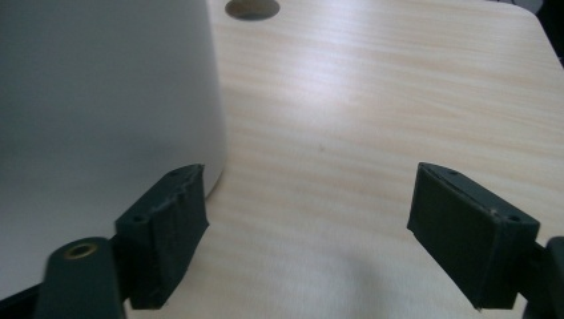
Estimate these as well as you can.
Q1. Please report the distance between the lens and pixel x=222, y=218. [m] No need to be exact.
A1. about 0.14m

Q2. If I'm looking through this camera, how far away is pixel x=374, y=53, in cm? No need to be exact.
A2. about 22cm

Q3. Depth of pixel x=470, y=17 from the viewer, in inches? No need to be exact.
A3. about 10in

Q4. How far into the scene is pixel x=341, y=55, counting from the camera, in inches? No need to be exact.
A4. about 9in

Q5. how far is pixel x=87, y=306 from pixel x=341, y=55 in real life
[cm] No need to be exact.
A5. about 22cm

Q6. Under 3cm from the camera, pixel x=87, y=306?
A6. no

